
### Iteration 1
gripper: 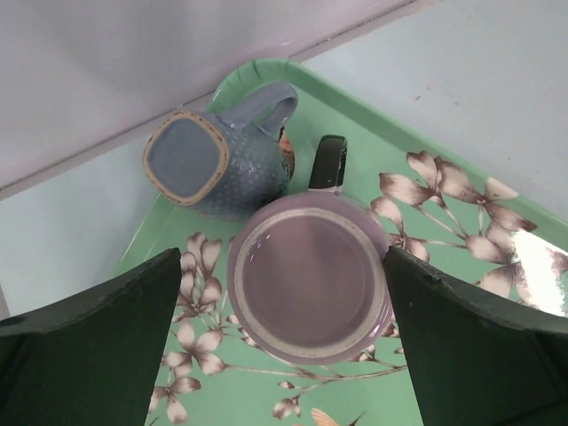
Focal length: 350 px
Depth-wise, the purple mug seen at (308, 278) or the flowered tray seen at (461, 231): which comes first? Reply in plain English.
Between the purple mug seen at (308, 278) and the flowered tray seen at (461, 231), the one more in the foreground is the purple mug.

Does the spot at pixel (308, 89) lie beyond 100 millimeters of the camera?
yes

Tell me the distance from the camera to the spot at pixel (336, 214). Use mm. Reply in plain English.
Along the camera's viewing axis, the spot at pixel (336, 214) is 156 millimeters out.

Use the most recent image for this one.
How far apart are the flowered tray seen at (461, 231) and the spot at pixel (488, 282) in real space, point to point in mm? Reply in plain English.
The estimated distance from the spot at pixel (488, 282) to the flowered tray seen at (461, 231) is 37 millimeters.


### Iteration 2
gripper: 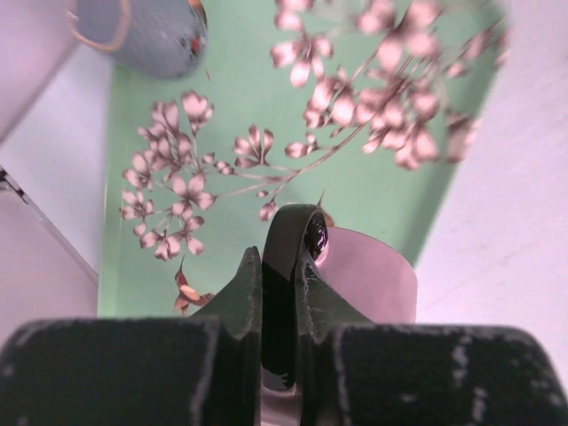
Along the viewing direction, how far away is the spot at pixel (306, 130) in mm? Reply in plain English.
The z-distance from the camera to the spot at pixel (306, 130) is 300 millimeters.

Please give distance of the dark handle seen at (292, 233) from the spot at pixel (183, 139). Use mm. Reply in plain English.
The spot at pixel (183, 139) lies at a distance from the dark handle seen at (292, 233) of about 235 millimeters.

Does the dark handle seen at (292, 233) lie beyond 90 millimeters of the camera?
yes

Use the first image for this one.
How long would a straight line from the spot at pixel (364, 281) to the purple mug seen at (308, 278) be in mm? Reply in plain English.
The distance of the spot at pixel (364, 281) from the purple mug seen at (308, 278) is about 25 millimeters.

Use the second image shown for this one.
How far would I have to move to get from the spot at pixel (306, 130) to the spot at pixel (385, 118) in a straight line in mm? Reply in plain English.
The segment joining the spot at pixel (306, 130) and the spot at pixel (385, 118) has a length of 66 millimeters.

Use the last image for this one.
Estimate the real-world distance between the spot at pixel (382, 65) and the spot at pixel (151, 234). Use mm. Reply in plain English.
The spot at pixel (382, 65) and the spot at pixel (151, 234) sit about 275 millimeters from each other.

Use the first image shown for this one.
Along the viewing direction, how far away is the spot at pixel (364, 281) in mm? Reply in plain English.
The depth of the spot at pixel (364, 281) is 155 millimeters.

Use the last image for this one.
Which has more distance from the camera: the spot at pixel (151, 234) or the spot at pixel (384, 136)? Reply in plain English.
As for the spot at pixel (384, 136) and the spot at pixel (151, 234), the farther away is the spot at pixel (151, 234).

